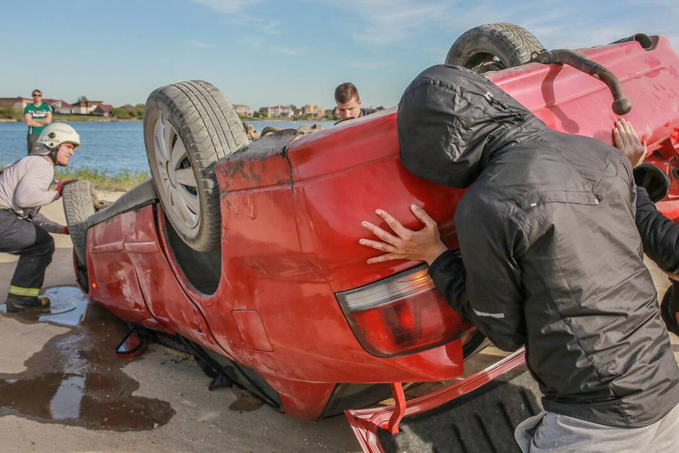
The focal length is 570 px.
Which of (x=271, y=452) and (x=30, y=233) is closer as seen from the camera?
(x=271, y=452)

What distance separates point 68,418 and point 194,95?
1905mm

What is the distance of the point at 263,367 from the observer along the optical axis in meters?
2.47

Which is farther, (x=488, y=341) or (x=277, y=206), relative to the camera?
(x=488, y=341)

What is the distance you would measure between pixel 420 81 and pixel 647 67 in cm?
150

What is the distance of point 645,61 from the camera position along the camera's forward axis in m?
2.56

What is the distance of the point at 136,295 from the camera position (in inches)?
138

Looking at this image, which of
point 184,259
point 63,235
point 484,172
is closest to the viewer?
point 484,172

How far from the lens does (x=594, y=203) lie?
1534mm

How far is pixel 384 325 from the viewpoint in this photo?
1846mm

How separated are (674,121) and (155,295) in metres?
2.71

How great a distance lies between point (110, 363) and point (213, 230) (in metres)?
2.02

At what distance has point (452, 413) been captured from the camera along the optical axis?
250 cm

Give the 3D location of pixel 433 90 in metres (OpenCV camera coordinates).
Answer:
(0.25, -0.37, 1.56)

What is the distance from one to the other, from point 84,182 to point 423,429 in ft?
12.4

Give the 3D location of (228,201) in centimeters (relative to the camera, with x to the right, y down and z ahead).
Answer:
(-43, -10, 222)

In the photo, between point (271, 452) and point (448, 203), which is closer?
point (448, 203)

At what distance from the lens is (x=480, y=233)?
4.92 feet

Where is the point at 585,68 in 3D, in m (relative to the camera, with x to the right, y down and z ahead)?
(0.90, -0.58, 2.09)

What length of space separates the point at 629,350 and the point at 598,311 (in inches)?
6.0

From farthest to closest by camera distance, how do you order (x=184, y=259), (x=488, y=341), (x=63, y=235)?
1. (x=63, y=235)
2. (x=184, y=259)
3. (x=488, y=341)

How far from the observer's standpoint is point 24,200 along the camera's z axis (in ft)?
16.6

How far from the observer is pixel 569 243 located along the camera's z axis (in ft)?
4.86
